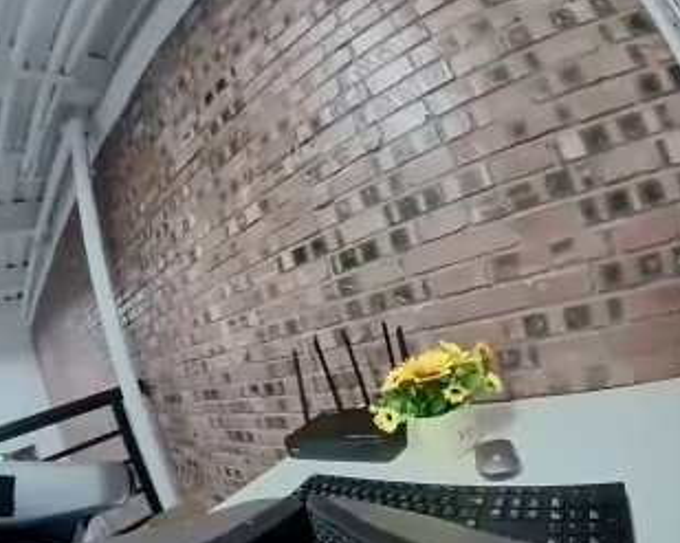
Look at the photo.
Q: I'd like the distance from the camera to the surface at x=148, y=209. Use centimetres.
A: 138.4
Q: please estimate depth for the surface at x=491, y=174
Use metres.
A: 0.640
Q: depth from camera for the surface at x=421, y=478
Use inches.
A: 17.3
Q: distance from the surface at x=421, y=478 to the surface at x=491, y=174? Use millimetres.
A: 568
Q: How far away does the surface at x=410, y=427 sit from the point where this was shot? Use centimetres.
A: 51.3
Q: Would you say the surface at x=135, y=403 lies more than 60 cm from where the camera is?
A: Yes
